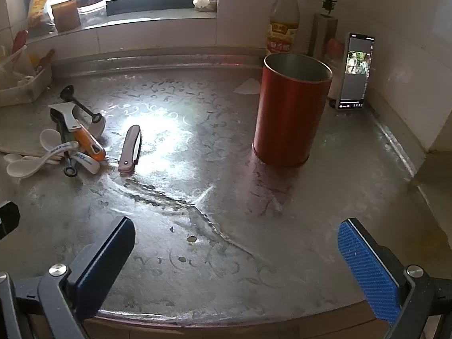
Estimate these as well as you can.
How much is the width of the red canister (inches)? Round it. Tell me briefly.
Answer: About 3 inches.
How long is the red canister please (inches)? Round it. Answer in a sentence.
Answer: It comes to about 6 inches.
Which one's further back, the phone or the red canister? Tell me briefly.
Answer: The phone.
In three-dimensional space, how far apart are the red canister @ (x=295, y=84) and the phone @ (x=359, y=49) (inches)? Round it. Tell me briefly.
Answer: Estimated: 10 inches.
